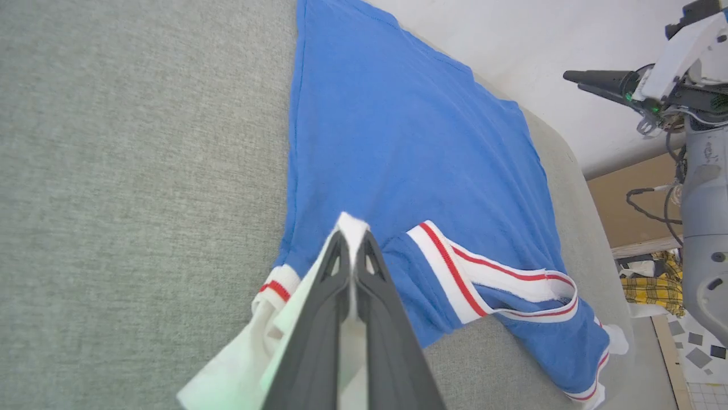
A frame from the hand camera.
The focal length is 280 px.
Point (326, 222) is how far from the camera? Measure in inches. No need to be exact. 7 inches
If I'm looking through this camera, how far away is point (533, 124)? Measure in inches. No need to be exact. 19 inches
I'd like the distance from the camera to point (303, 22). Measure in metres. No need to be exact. 0.22 metres
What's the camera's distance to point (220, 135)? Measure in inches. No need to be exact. 6 inches
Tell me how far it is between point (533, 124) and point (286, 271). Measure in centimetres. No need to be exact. 51 centimetres
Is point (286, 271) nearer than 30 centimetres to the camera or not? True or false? true
